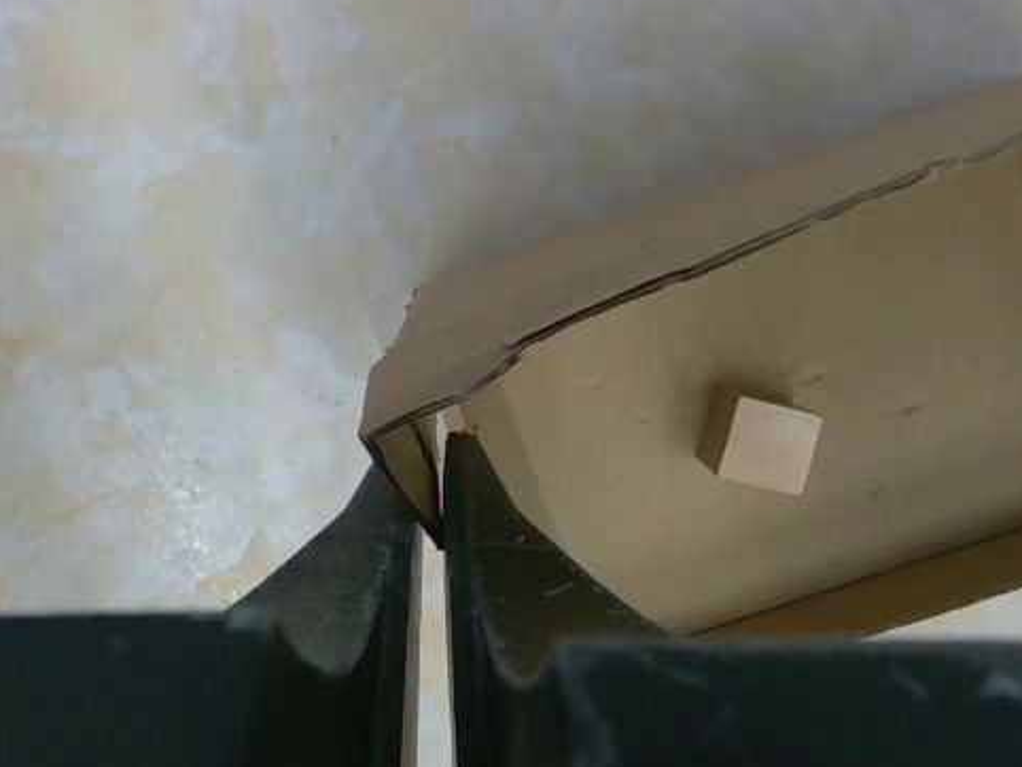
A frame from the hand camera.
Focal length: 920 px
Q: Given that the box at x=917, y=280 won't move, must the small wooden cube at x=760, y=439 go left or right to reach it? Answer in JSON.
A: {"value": "right"}
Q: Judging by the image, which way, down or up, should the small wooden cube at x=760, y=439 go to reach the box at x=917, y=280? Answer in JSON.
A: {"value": "up"}
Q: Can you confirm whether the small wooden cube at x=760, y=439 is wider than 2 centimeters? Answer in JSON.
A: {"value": true}
